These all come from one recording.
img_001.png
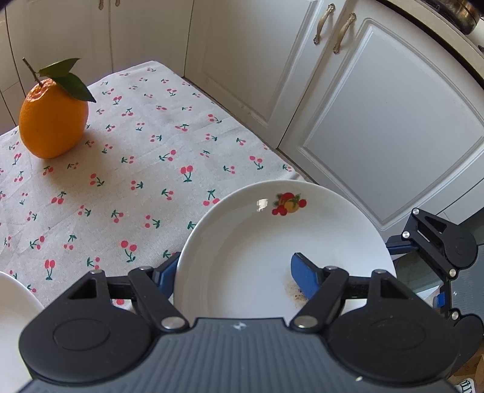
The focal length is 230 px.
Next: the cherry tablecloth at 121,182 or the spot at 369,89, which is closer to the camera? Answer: the cherry tablecloth at 121,182
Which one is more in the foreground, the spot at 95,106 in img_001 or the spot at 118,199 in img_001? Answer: the spot at 118,199 in img_001
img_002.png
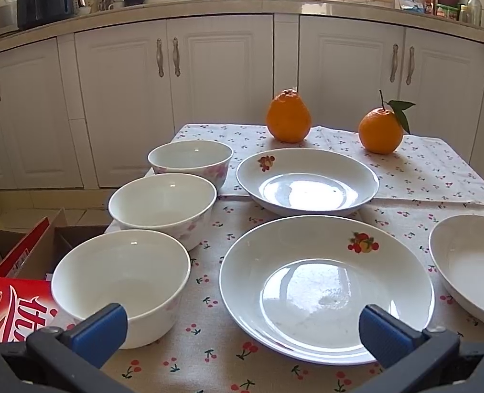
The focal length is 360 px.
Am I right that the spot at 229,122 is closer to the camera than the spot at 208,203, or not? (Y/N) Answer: N
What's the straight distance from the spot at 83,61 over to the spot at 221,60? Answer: approximately 53.9 cm
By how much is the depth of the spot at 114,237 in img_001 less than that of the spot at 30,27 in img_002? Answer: 98.7 cm
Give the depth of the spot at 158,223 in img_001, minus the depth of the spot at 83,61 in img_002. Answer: -103.9 cm
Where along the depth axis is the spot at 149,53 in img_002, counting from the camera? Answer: approximately 119.5 cm
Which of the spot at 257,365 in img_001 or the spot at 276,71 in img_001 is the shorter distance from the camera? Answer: the spot at 257,365 in img_001
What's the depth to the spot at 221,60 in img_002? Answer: approximately 119.8 cm
